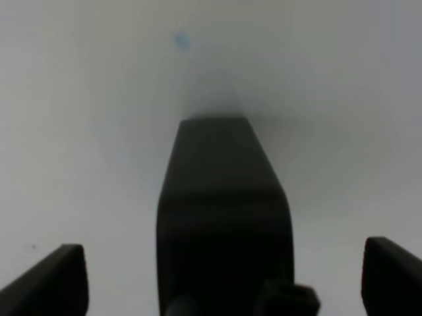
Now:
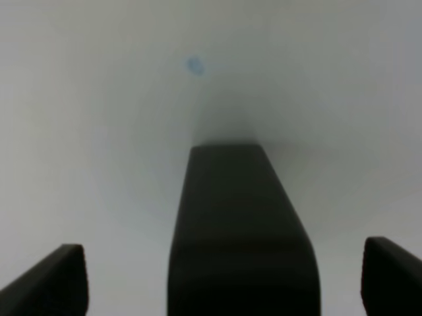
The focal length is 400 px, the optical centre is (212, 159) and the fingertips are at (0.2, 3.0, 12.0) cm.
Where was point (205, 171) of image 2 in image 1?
[192, 142]
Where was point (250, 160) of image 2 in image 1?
[236, 131]
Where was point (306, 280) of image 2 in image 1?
[278, 225]
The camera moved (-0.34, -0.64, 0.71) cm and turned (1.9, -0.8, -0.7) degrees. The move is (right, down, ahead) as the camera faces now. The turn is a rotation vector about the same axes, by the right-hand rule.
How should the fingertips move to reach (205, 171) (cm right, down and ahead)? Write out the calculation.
Match in image 1: (192, 142)
Lens distortion: small
With the camera's turn undone = (192, 142) rotated by (-1.9, 0.8, 0.7) degrees = (198, 155)
Disparity in y = 155 − 171 = -16 px
Pixels from centre = 155 − 159 = -4 px
Depth = (focal length × move down − pixels from centre × move ahead) / disparity = (400 × (-0.64) − (-4) × 0.71) / (-16) = (-256 − (-2.84)) / (-16) = -253.16 / (-16) = 15.8 cm
Right of the camera = (x − centre x) × depth / focal length = (205 − 212) × 15.8 / 400 = -0.3 cm
Down from the camera = (y − centre y) × depth / focal length = (171 − 159) × 15.8 / 400 = 0.5 cm
Offset = (right, down, depth) − fingertips = (-0.3, 0.5, 15.8) − (0.2, 3.0, 12.0) = (-0.5, -2.5, 3.8) cm
Would closing now pinch that exact spot? no
